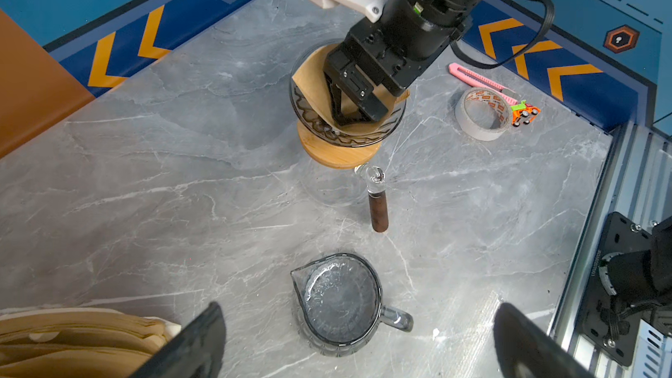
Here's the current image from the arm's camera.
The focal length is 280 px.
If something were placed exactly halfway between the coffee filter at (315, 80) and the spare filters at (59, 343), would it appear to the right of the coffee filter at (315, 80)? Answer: no
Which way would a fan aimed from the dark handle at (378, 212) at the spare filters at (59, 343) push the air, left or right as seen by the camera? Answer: left
